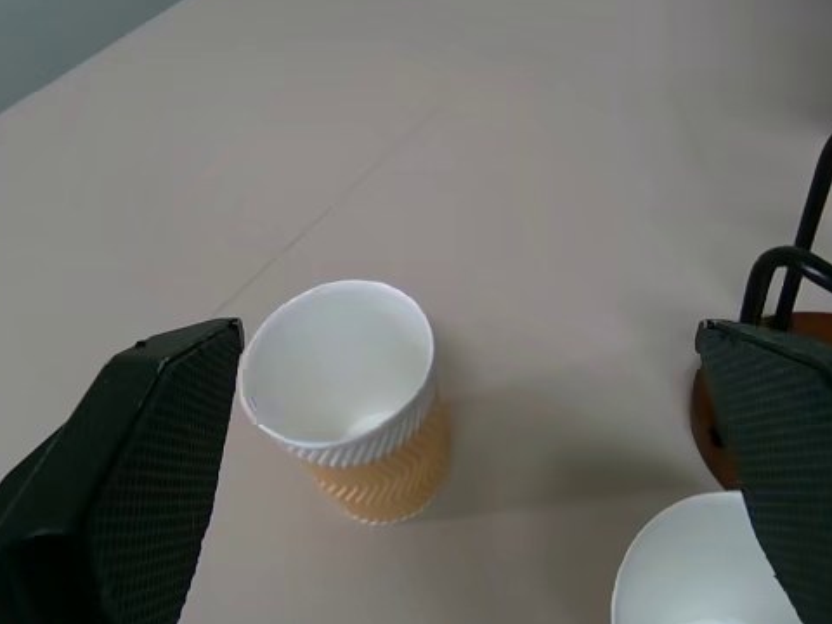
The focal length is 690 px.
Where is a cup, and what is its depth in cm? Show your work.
Location: (335, 377)
Opposite edges: (280, 309), (446, 471)
Span in pixels = √((446 − 280)² + (471 − 309)²) = 232 px
Actual span ≈ 9.8 cm
Depth = focal length × actual span / span in pixels = 690 × 9.8 / 232 = 29.1 cm
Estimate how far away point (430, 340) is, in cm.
23.9
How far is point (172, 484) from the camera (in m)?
0.075
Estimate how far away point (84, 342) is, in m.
0.409
